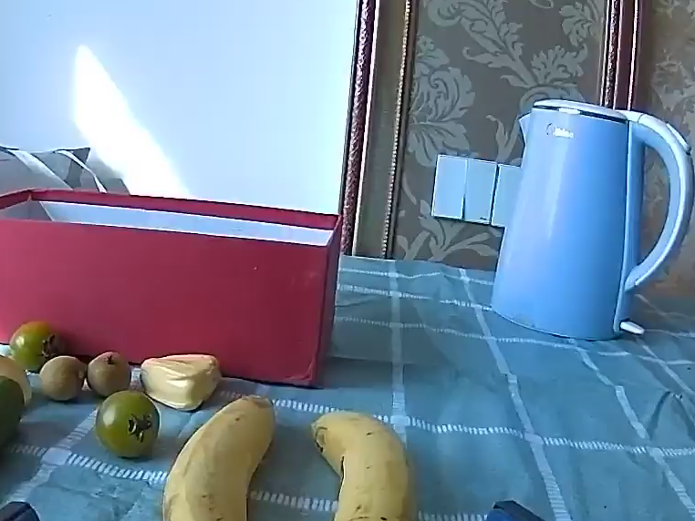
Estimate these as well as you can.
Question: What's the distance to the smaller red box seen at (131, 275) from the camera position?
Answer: Approximately 44.9 cm.

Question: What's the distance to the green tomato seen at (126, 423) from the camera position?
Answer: Approximately 34.4 cm.

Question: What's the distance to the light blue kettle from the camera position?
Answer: Approximately 62.1 cm.

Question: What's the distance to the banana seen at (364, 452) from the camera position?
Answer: Approximately 32.1 cm.

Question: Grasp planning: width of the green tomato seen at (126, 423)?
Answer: Roughly 3.4 cm.

